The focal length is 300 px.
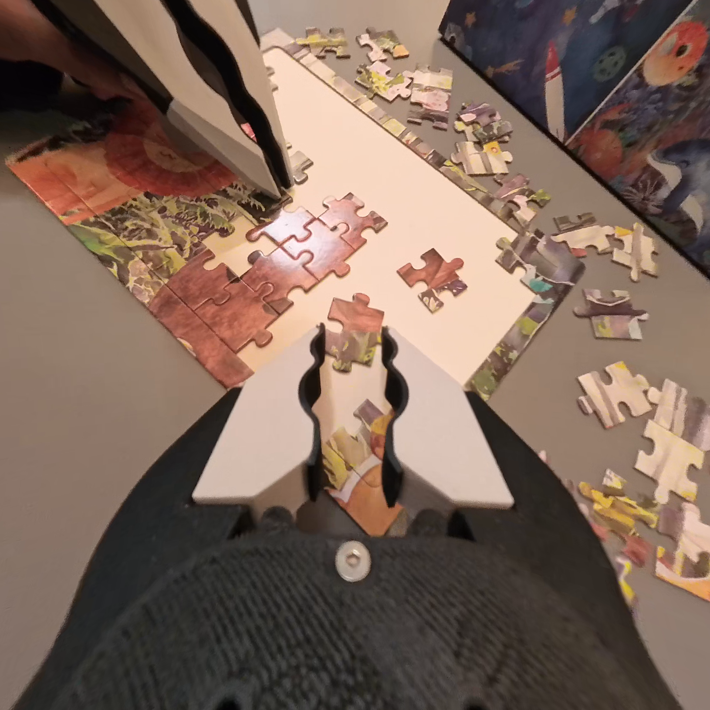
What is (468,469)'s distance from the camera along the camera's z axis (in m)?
0.069

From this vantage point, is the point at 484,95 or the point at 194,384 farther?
the point at 484,95

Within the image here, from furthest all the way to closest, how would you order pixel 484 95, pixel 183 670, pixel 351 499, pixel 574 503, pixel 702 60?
pixel 484 95 > pixel 702 60 > pixel 351 499 > pixel 574 503 > pixel 183 670

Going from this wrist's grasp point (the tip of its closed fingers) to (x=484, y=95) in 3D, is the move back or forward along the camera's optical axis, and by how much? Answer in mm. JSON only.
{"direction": "forward", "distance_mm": 90}

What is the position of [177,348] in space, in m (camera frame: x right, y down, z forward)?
(-0.094, -0.004, 0.158)

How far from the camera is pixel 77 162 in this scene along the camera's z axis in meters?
0.184

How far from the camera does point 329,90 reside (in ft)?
0.744

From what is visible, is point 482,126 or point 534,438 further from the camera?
point 482,126

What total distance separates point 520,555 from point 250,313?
156 mm

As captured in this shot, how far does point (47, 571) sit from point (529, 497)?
0.187m

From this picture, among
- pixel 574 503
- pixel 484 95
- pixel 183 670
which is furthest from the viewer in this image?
pixel 484 95

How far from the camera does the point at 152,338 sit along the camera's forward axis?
15.8 centimetres

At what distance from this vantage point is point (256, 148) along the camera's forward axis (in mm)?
164

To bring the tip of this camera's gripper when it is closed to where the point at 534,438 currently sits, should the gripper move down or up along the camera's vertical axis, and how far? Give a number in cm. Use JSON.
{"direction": "down", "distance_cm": 6.0}

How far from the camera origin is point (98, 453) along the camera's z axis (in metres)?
0.140

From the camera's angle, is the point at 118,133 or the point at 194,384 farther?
the point at 118,133

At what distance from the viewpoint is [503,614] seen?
0.044m

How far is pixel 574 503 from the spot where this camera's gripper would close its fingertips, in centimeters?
11.1

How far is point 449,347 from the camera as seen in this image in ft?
0.570

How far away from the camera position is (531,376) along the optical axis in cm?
17.4

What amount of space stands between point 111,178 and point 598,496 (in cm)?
33.4

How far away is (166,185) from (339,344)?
0.150 meters

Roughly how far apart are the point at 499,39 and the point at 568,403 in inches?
10.98

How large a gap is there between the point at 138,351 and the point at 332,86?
0.236m

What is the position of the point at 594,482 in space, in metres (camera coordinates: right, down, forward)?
(0.127, 0.068, 0.158)

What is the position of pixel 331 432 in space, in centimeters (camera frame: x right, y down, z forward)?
(-1.2, 4.0, 15.3)

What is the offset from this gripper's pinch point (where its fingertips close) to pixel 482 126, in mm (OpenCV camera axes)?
(98, -162, 77)
